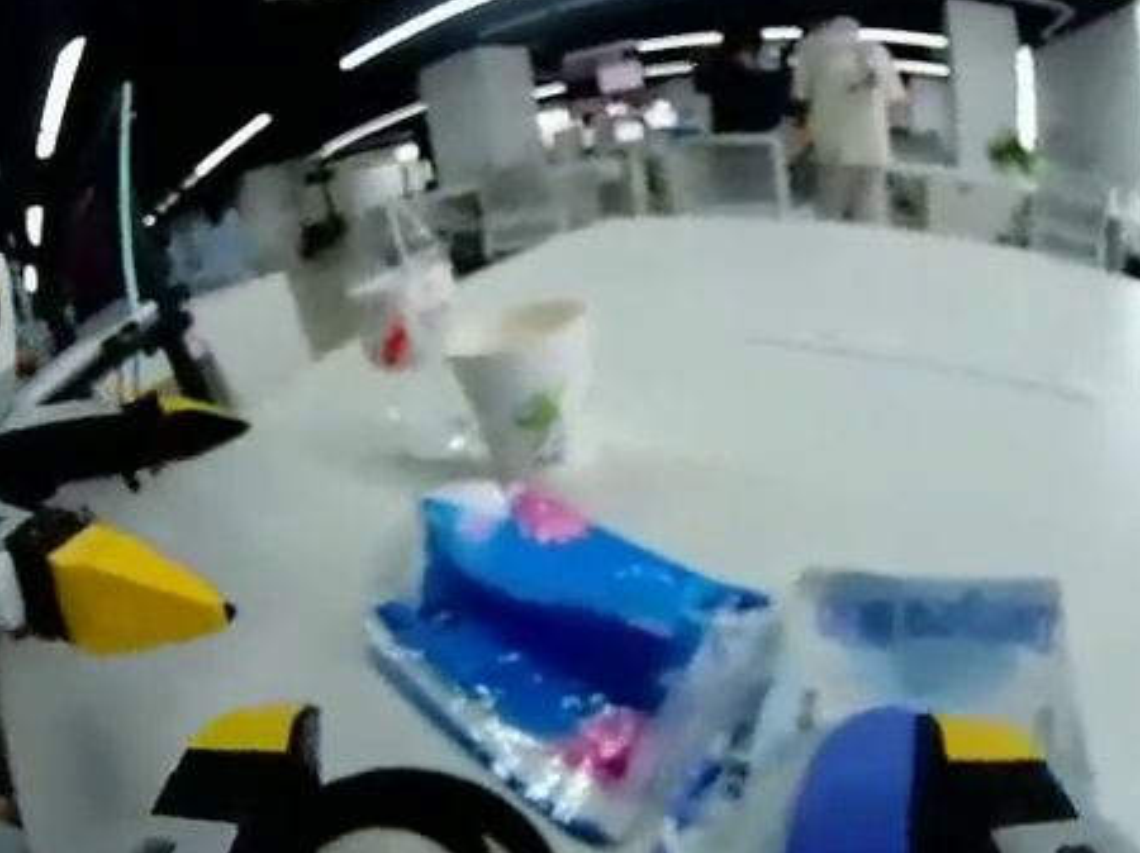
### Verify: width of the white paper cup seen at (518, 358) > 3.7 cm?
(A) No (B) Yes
(B)

